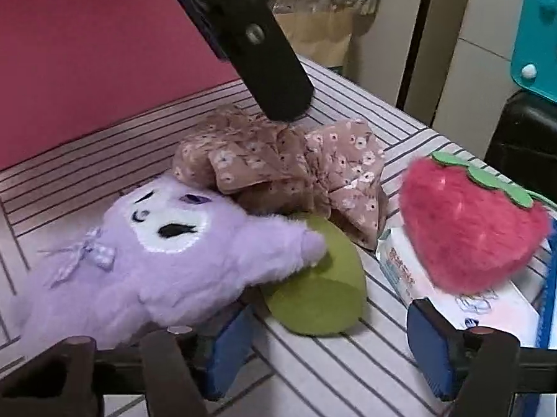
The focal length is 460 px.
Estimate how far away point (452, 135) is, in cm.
104.0
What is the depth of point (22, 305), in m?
0.13
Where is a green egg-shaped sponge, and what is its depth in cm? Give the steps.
Position in the image: (322, 299)
Opposite edges: (297, 333), (344, 235)
Span in pixels = sqrt((344 - 297)**2 + (333 - 235)**2) = 109 px
Real span ~ 4.0 cm
Depth = focal length * real span / span in pixels = 460 * 4.0 / 109 = 16.9 cm
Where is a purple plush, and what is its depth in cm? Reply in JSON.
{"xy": [171, 254], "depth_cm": 14.0}
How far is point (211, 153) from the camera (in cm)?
15.2
